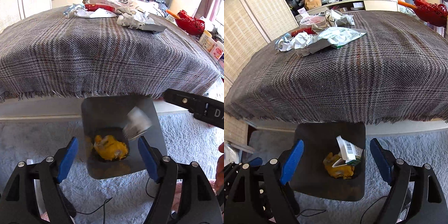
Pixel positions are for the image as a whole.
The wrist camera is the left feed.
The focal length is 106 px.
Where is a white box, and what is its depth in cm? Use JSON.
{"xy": [136, 125], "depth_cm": 24.7}
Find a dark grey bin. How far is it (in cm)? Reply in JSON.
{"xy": [119, 107], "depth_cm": 26.1}
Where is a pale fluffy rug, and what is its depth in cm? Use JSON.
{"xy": [186, 138], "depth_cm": 49.6}
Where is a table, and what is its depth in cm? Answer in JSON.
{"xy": [91, 51], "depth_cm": 15.1}
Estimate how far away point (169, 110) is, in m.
0.505
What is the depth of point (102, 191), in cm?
35.0
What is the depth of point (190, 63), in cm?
17.5
